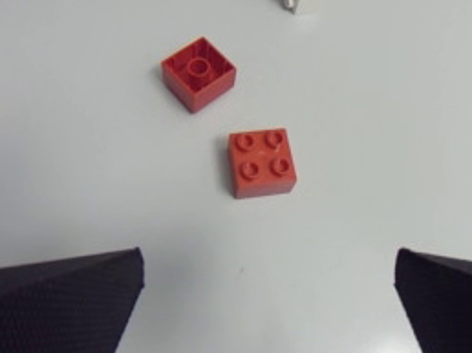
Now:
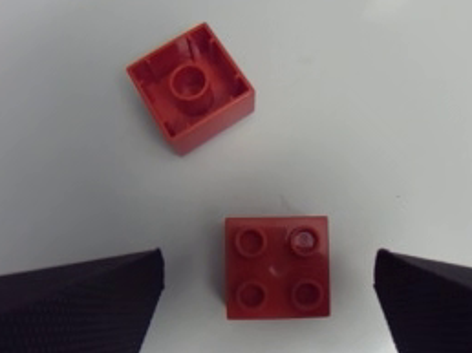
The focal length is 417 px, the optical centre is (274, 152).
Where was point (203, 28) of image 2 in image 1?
[203, 39]
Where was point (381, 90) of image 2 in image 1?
[305, 71]
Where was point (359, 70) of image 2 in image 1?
[290, 62]
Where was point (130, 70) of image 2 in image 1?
[164, 63]
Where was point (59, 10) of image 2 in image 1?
[95, 39]
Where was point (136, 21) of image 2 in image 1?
[151, 43]
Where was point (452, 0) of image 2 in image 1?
[344, 18]
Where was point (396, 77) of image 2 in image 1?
[313, 64]
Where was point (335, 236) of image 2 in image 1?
[291, 151]
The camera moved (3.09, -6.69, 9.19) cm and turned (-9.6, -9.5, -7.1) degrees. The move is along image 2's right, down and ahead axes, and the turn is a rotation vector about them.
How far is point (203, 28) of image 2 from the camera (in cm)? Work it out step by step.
Same point in image 1: (203, 39)
Lens distortion: too large to triangulate
Depth by eye ≈ 13.5 cm
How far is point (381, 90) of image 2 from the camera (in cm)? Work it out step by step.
Same point in image 1: (305, 71)
Lens distortion: small
Without the rotation = (305, 71) rotated by (9.6, 9.5, 7.1) degrees = (395, 1)
Shift in y = 1 − 90 = -89 px
Pixels from centre = 1 − 152 = -151 px
Depth = (focal length × move down − pixels from centre × move ahead) ÷ shift = (417 × (-6.69) − (-151) × 9.19) ÷ (-89) = (-2789.73 − (-1387.69)) ÷ (-89) = -1402.04 ÷ (-89) = 15.8 cm
